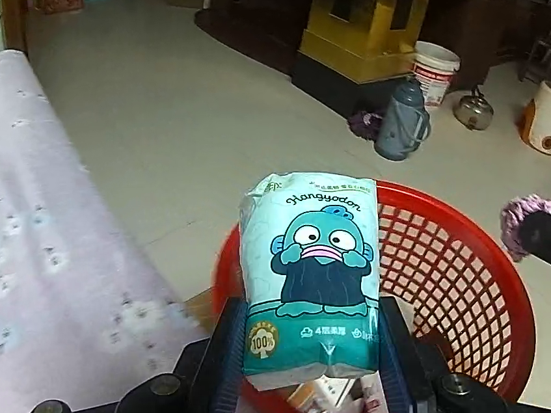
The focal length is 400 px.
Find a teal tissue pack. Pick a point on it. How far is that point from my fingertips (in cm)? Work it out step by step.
Where the fingertips would meet: at (311, 308), depth ≈ 13.1 cm
Teal tissue pack: at (308, 257), depth ≈ 11.5 cm
Forward = object depth - fingertip depth = 11.5 - 13.1 = -1.6 cm
Right of the fingertips ≈ -0.1 cm
Down from the fingertips ≈ -1.9 cm
Straight-line distance = √(forward² + right² + down²) = √((-1.6)² + (-0.1)² + (-1.9)²) = 2.5 cm
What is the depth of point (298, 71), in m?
2.16
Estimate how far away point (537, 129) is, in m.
2.20
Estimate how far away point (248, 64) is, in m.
2.38
